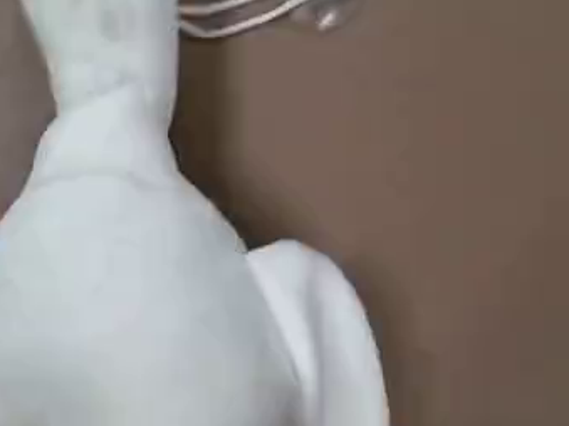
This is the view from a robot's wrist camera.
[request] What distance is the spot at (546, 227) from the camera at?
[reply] The spot at (546, 227) sits about 21 cm away.
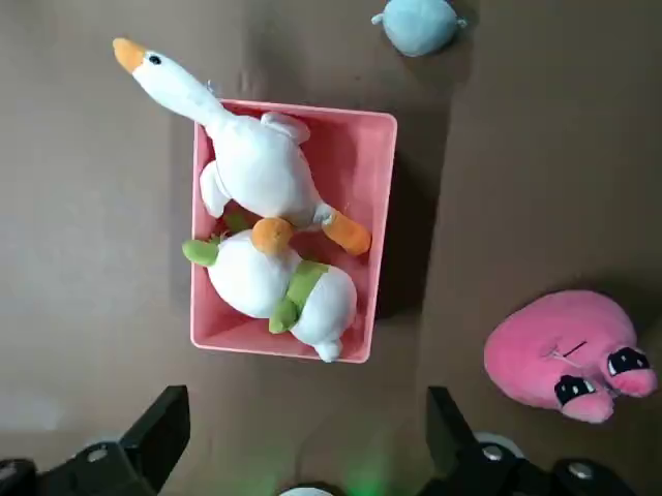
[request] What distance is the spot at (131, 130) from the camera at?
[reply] The spot at (131, 130) sits about 58 cm away.
